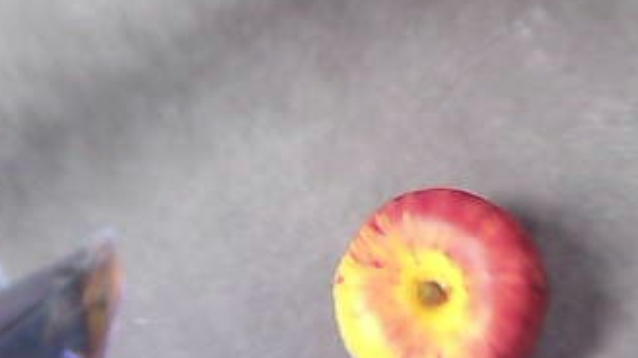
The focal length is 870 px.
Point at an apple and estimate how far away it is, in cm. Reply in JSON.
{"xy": [438, 283], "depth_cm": 27.3}
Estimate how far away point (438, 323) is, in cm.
26.7
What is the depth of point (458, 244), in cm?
27.3
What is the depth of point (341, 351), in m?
0.332
